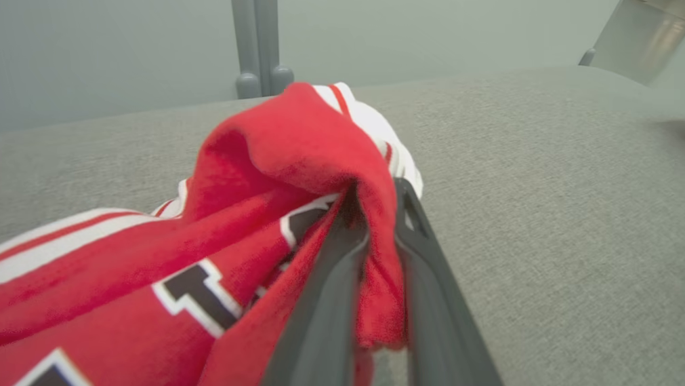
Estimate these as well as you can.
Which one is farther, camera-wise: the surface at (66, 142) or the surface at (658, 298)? The surface at (66, 142)
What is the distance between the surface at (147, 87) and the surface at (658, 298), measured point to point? Roughly 64.0 cm
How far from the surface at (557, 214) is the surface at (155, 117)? Roughly 30.2 cm
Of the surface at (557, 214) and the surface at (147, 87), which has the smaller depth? The surface at (557, 214)
